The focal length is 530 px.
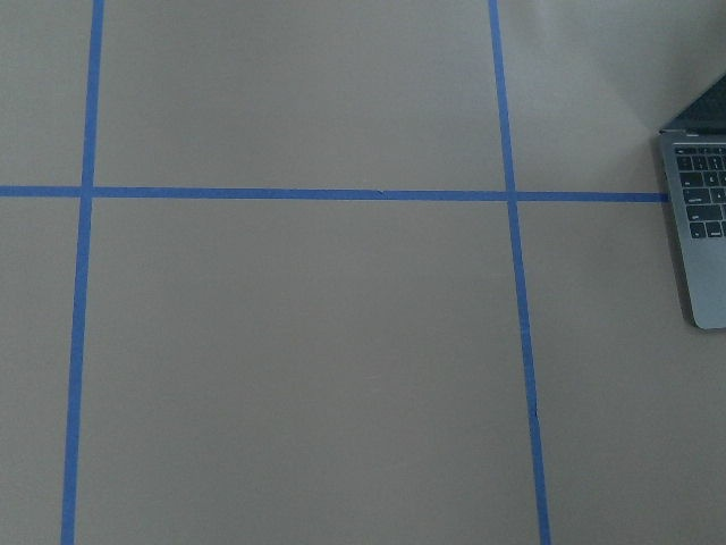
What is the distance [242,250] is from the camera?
482 millimetres

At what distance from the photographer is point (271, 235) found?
1.601 feet

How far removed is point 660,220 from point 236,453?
480 millimetres

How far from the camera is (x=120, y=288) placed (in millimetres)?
460

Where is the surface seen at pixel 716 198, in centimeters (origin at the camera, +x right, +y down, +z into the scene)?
(37.8, -8.2, 56.1)

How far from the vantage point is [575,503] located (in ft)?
1.588

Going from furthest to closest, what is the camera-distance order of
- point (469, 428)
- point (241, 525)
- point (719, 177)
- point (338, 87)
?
point (719, 177)
point (338, 87)
point (469, 428)
point (241, 525)

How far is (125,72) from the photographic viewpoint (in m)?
0.496

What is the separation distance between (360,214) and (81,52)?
303 millimetres

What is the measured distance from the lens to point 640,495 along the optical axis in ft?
1.623

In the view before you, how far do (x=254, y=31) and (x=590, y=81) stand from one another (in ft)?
1.178

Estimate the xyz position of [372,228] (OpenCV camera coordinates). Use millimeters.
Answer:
(9, -44, 504)

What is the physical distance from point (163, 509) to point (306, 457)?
12.3 centimetres

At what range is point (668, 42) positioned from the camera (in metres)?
0.596

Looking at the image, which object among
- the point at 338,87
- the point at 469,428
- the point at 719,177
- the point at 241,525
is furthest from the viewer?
the point at 719,177

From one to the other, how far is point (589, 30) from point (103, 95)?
0.512m

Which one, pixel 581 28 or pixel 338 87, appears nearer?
pixel 338 87

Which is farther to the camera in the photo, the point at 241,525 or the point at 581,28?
the point at 581,28

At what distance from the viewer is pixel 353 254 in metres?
0.496

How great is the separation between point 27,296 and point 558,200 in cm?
50.3

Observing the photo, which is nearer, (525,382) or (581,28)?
(525,382)

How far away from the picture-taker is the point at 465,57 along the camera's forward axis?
0.553m

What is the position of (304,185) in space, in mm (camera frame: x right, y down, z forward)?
(-56, -85, 501)
